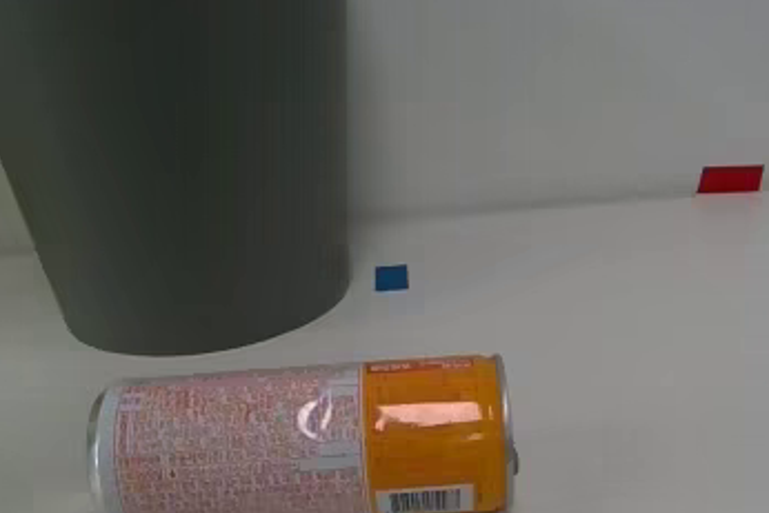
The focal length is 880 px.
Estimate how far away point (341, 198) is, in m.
0.46
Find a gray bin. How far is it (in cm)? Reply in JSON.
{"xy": [147, 54], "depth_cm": 34.7}
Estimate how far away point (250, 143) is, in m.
0.38
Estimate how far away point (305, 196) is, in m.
0.42
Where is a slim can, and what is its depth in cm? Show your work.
Position in the image: (307, 445)
Edge pixels: (93, 461), (512, 433)
Span in pixels = sqrt((512 - 93)**2 + (461 - 433)**2) = 420 px
Actual span ~ 13.1 cm
Depth = focal length * actual span / span in pixels = 880 * 13.1 / 420 = 27.4 cm
